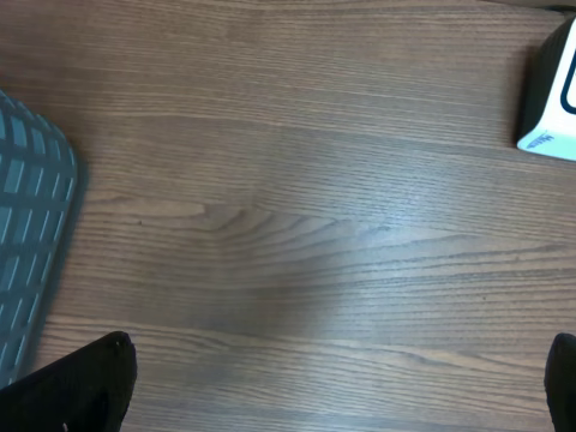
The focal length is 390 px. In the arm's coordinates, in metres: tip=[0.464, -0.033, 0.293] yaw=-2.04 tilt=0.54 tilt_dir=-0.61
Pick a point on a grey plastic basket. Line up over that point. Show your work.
Grey plastic basket: pixel (15, 163)
Where the gripper would land: (310, 274)
Error right in the image ≈ -0.212 m
Error up in the image ≈ 0.084 m
Image right, in the arm's axes = (cos(yaw), sin(yaw)) = (cos(-2.04), sin(-2.04)) = (-0.452, -0.892)
Image up, in the arm's axes = (-sin(yaw), cos(yaw)) = (0.892, -0.452)
Move = error right × image right + error up × image up = -0.212 × (-0.452, -0.892) + 0.084 × (0.892, -0.452) = (0.171, 0.151) m
Target = tip + move = (0.464, -0.033) + (0.171, 0.151) = (0.635, 0.118) m
Length of the move = √(0.171² + 0.151²) = 0.228 m
Lined up to begin with (within 0.02 m)? 0.228 ≥ 0.02, so no
